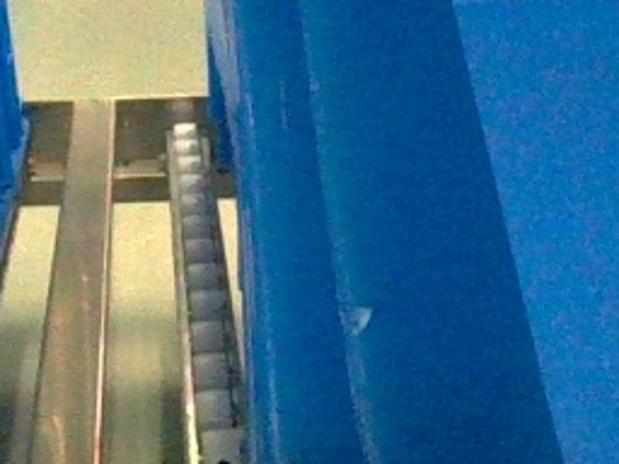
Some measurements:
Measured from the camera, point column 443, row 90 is 9.3 cm away.
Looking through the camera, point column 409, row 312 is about 7.9 cm away.
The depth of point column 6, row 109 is 79.2 cm.
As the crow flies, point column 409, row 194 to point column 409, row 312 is 1.2 cm.
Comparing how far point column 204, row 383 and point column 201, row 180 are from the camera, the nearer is point column 204, row 383.
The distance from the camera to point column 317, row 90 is 9.3 cm.
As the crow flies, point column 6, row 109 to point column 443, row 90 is 75.1 cm.
